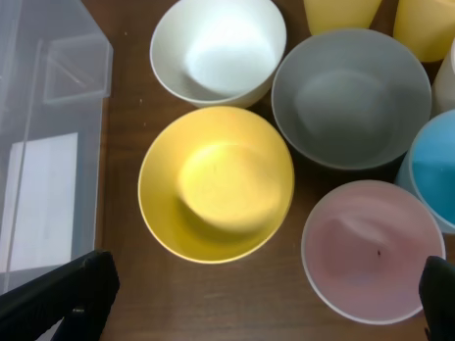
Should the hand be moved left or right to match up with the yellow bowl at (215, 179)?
left

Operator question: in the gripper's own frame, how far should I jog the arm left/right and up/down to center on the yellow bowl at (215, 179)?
left: 4.4cm, down: 5.9cm

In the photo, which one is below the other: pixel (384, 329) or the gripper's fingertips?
pixel (384, 329)

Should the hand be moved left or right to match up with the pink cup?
right

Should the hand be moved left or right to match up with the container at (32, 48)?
left

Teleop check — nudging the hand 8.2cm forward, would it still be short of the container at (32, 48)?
yes

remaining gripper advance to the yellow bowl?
roughly 17.7cm

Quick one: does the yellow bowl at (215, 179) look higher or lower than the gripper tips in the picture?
higher

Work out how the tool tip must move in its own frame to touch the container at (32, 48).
left: 15.7cm, up: 5.3cm, forward: 15.2cm

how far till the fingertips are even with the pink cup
roughly 13.2cm

